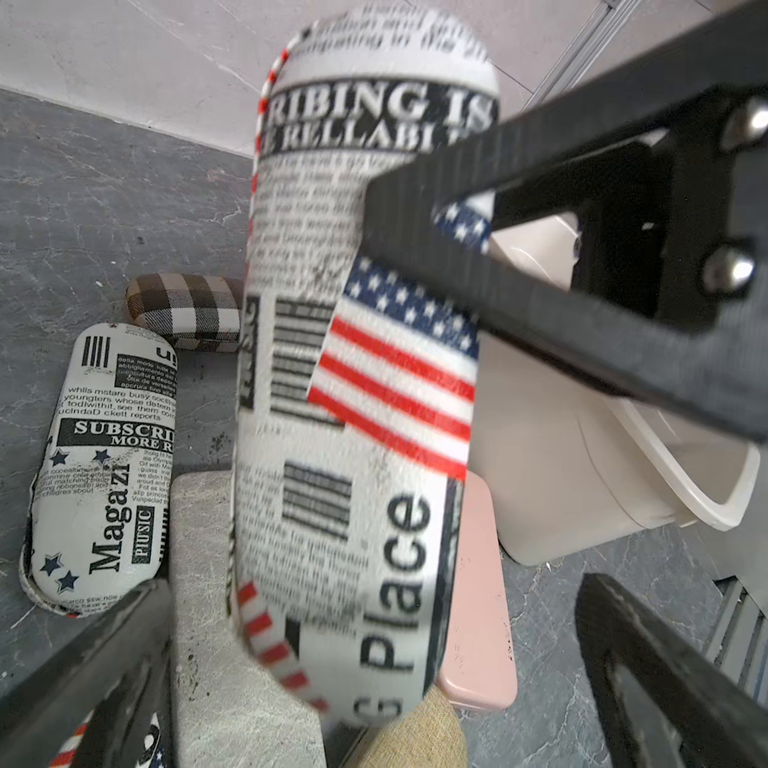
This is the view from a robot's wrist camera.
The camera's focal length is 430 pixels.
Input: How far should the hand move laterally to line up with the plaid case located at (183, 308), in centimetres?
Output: Left 14.1 cm.
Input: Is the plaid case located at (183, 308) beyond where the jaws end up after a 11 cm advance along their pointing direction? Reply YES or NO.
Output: YES.
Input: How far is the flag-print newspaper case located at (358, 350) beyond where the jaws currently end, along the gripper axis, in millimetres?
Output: 16 mm.
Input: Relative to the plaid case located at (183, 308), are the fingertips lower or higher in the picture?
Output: Lower.
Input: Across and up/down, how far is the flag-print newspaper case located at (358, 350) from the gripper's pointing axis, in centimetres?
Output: Left 0.4 cm / up 5.2 cm.
